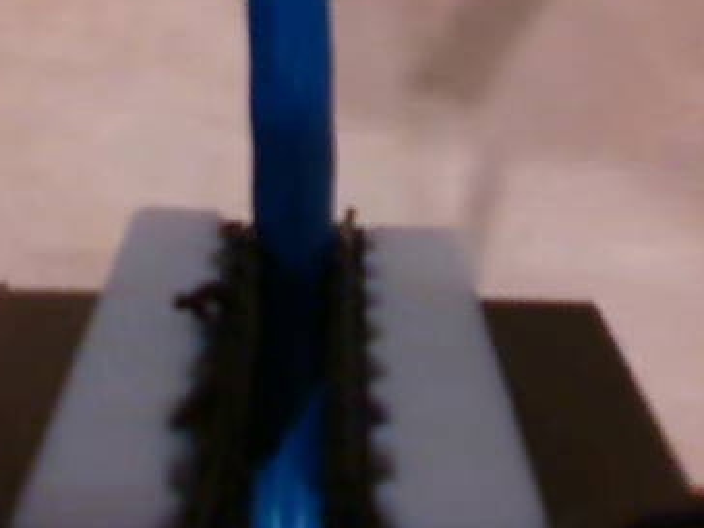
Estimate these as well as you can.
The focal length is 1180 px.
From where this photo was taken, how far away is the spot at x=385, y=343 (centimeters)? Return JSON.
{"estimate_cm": 8.7}

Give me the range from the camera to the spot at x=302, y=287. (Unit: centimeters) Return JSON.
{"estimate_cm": 10.8}

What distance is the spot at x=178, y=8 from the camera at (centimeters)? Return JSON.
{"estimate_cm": 24.9}

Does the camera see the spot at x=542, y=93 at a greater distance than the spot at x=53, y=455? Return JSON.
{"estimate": true}

